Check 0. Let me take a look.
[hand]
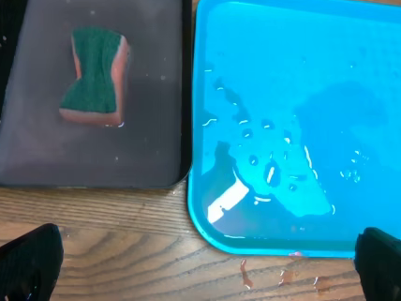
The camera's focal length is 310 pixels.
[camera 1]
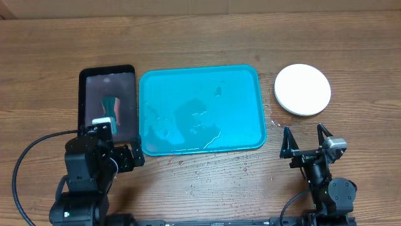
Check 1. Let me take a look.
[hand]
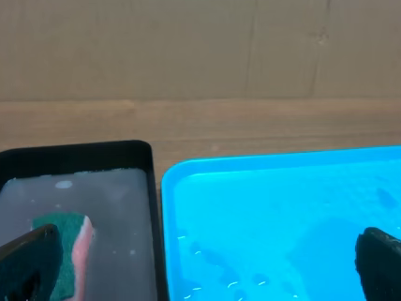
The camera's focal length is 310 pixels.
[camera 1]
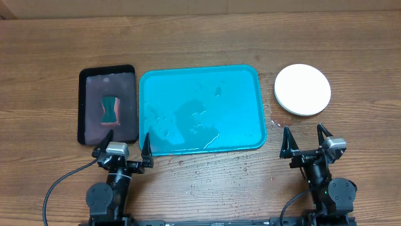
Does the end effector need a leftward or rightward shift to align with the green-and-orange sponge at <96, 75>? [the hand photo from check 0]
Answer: left
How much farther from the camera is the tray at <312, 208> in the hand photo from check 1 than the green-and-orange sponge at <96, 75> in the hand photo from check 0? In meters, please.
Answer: 0.07
